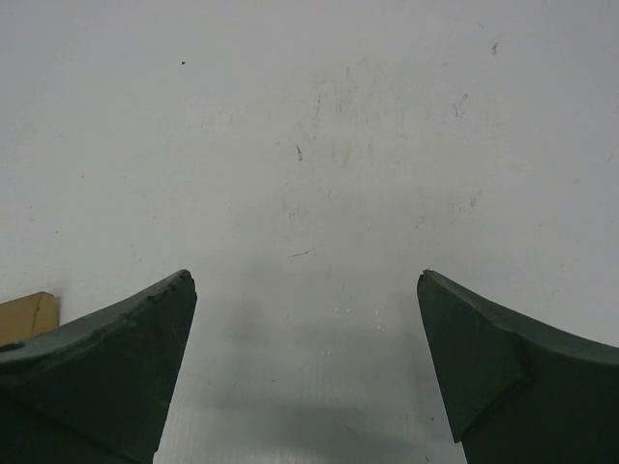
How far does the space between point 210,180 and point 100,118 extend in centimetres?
11.7

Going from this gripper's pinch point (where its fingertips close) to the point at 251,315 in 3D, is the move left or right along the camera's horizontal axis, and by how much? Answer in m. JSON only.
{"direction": "left", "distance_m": 0.029}

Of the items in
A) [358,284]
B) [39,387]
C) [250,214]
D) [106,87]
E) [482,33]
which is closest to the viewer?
[39,387]

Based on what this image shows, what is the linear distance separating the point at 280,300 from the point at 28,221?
182mm

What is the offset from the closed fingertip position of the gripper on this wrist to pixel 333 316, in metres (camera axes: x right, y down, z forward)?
(0.013, 0.023, 0.039)

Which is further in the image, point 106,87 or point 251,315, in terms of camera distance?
point 106,87

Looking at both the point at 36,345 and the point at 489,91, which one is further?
the point at 489,91

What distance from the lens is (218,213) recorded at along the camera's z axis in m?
0.23

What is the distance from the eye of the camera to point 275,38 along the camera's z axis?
292 millimetres

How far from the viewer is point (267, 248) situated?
0.21 m

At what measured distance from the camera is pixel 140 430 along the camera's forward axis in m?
0.10

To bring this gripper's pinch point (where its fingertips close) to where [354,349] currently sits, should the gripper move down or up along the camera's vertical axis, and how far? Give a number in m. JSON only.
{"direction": "down", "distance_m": 0.037}

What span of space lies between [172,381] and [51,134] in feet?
0.82

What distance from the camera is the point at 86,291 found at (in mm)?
215

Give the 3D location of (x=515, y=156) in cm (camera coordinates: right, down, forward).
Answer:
(11.7, -4.5, 21.4)

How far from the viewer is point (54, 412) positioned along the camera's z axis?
2.65 inches

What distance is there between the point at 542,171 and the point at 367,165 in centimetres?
9.7

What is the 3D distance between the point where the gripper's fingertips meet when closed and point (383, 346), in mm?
58

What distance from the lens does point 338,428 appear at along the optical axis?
0.17m

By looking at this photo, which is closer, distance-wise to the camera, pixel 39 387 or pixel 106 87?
pixel 39 387

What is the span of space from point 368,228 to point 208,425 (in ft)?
0.41

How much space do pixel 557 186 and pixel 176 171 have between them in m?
0.23

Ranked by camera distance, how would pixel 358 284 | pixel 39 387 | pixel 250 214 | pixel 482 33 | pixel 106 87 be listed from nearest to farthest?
1. pixel 39 387
2. pixel 358 284
3. pixel 250 214
4. pixel 482 33
5. pixel 106 87

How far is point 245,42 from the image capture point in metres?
0.29

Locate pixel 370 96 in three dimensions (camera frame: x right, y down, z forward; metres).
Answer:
(0.040, -0.092, 0.250)

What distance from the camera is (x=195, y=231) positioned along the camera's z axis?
22.3 cm

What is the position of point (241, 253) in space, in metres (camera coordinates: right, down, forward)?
(-0.039, 0.011, 0.212)
